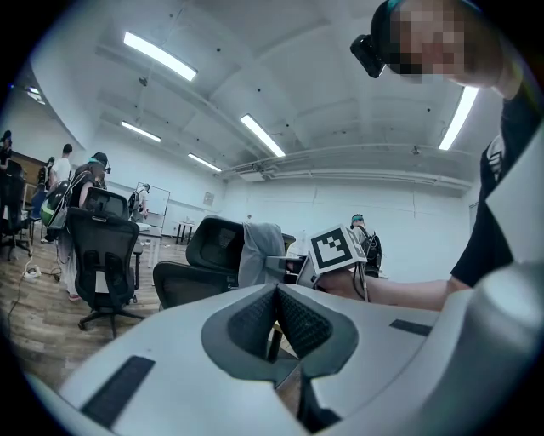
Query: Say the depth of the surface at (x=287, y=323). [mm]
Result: 85mm.
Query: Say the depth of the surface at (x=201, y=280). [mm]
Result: 304mm.
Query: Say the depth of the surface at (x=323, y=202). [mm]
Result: 3362mm.
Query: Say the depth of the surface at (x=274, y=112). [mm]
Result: 2461mm.
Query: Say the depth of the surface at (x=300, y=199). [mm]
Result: 3733mm.
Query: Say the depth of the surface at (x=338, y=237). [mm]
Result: 183mm.
